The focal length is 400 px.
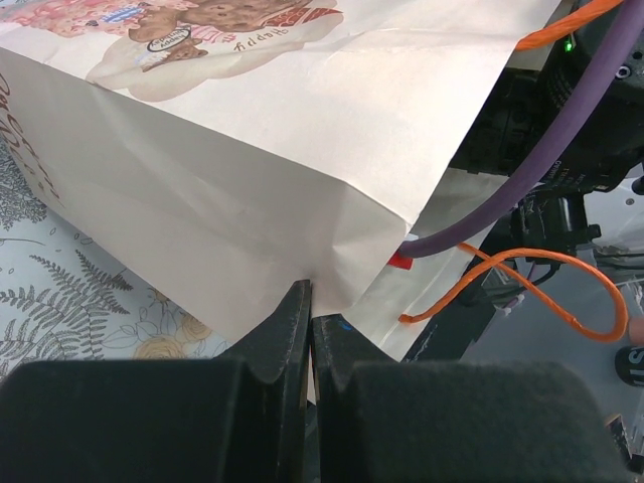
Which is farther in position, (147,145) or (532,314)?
(532,314)

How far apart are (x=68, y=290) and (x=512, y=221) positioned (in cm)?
46.4

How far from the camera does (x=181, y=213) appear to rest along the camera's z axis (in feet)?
0.509

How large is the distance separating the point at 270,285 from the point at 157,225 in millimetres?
63

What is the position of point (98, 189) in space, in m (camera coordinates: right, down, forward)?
(-0.105, -0.027, 0.191)

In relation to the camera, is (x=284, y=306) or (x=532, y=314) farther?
(x=532, y=314)

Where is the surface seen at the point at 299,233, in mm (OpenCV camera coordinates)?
(-5, -3, 122)

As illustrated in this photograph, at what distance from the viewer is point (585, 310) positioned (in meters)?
0.656

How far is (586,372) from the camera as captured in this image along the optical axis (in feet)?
2.042

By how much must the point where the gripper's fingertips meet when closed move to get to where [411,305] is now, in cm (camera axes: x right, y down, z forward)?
(5.1, 1.3, 5.1)

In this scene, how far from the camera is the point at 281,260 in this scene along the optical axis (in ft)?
0.445

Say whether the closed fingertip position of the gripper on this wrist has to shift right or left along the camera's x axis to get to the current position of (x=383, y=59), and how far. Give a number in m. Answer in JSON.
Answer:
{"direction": "right", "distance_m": 0.022}

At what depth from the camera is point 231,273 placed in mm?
157

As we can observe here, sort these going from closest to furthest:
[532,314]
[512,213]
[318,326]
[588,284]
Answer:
[318,326]
[512,213]
[532,314]
[588,284]

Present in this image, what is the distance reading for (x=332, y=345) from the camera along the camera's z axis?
0.086m

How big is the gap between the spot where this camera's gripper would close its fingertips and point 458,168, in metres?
0.119

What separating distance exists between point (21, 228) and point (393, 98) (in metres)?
0.287

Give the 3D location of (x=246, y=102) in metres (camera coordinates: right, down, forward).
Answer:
(-0.021, -0.045, 0.124)

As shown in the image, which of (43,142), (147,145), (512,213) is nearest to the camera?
(147,145)

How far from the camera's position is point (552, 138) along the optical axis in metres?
0.110

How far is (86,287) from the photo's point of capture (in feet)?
0.959

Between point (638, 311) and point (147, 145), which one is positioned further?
point (638, 311)

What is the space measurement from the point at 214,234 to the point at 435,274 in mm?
119

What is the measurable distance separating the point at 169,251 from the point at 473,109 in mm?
136

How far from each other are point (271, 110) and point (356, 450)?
104mm

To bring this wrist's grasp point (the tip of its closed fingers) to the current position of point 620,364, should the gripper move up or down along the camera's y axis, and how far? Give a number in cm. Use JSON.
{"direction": "down", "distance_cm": 18.4}

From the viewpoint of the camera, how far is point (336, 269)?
0.115 metres
